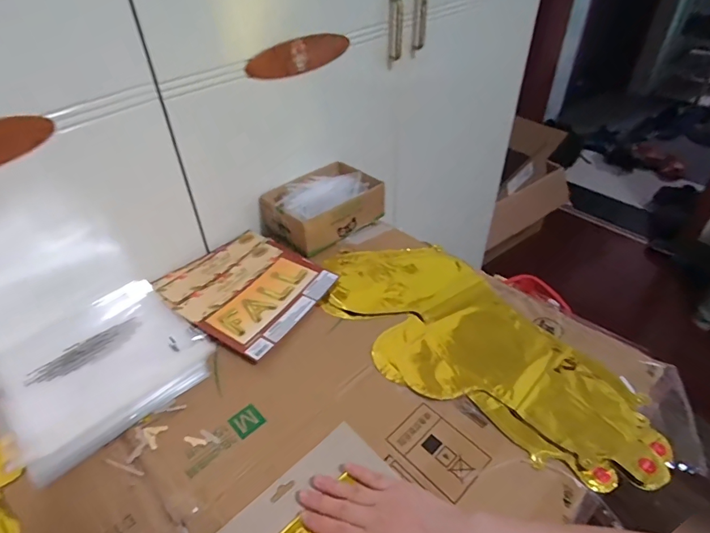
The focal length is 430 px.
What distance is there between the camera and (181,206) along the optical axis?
64.8 centimetres

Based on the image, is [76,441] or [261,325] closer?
[76,441]

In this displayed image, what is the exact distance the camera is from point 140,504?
42.0 centimetres

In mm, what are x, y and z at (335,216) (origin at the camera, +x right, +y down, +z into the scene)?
(-35, -83, 717)

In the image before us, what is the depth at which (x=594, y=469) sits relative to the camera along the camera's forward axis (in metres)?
0.455

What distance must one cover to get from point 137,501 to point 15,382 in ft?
0.768

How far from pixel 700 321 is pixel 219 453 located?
6.503 ft

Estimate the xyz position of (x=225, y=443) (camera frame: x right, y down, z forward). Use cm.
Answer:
(-14.4, 19.5, 46.7)

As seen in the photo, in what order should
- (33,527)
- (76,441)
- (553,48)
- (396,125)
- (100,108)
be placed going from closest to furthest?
(33,527) < (76,441) < (100,108) < (396,125) < (553,48)

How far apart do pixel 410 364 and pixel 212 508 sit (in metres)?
0.267

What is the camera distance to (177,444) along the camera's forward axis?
0.467m

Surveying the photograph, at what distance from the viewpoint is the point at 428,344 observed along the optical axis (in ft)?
1.835

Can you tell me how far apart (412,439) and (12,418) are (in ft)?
1.490

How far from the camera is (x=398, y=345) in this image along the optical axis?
1.842ft

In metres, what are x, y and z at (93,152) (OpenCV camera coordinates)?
(-0.347, -0.150, 0.550)

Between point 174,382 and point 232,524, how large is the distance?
183 millimetres

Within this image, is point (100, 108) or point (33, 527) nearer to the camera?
point (33, 527)

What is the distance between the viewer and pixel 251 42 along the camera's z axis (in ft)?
2.027

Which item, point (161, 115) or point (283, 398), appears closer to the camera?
point (283, 398)

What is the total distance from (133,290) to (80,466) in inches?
10.30

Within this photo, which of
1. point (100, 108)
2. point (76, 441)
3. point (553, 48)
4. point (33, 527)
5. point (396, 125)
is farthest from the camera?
point (553, 48)

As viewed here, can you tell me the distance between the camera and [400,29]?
0.766 metres

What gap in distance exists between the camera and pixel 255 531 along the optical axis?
1.323ft
